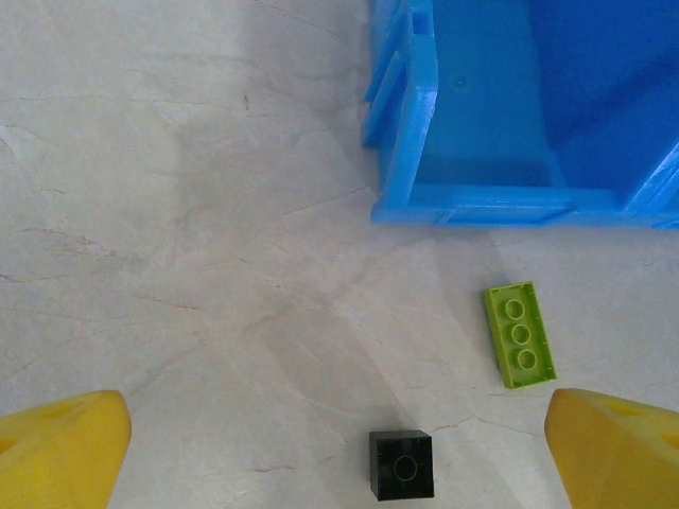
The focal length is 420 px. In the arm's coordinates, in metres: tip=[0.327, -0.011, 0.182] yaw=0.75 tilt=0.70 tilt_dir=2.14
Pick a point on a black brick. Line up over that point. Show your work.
Black brick: pixel (402, 463)
Where the gripper would land: (294, 378)
Offset right in the image ≈ 0.059 m
Offset up in the image ≈ -0.047 m
Image right, in the arm's axes = (cos(yaw), sin(yaw)) = (cos(0.75), sin(0.75)) = (0.732, 0.682)
Image up, in the arm's axes = (-sin(yaw), cos(yaw)) = (-0.682, 0.732)
Move = offset right × image right + offset up × image up = 0.059 × (0.732, 0.682) + (-0.047) × (-0.682, 0.732) = (0.075, 0.006) m
Goal = tip + move = (0.327, -0.011) + (0.075, 0.006) = (0.402, -0.005) m
Length of the move = √(0.075² + 0.006²) = 0.075 m
Lined up already (within 0.02 m)? 0.075 ≥ 0.02, so no
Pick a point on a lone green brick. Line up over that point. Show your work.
Lone green brick: pixel (519, 334)
Where the gripper would land: (294, 378)
Offset right in the image ≈ 0.143 m
Offset up in the image ≈ 0.024 m
Image right, in the arm's axes = (cos(yaw), sin(yaw)) = (cos(0.75), sin(0.75)) = (0.732, 0.682)
Image up, in the arm's axes = (-sin(yaw), cos(yaw)) = (-0.682, 0.732)
Move = offset right × image right + offset up × image up = 0.143 × (0.732, 0.682) + 0.024 × (-0.682, 0.732) = (0.088, 0.115) m
Goal = tip + move = (0.327, -0.011) + (0.088, 0.115) = (0.415, 0.104) m
Length of the move = √(0.088² + 0.115²) = 0.145 m
Lined up already (within 0.02 m)? 0.145 ≥ 0.02, so no
